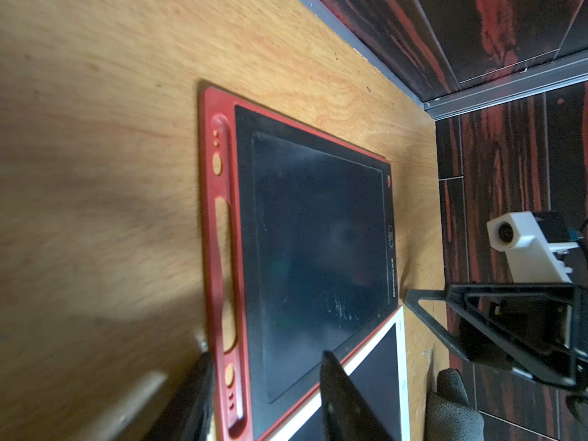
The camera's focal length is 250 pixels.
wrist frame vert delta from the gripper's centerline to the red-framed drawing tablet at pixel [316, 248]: up by 8 mm
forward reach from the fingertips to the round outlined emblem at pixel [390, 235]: 157 mm
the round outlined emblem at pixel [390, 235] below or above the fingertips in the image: above
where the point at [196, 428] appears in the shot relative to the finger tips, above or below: below
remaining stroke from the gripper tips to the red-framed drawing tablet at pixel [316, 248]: 63 mm
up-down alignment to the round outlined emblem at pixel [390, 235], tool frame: down by 36 mm
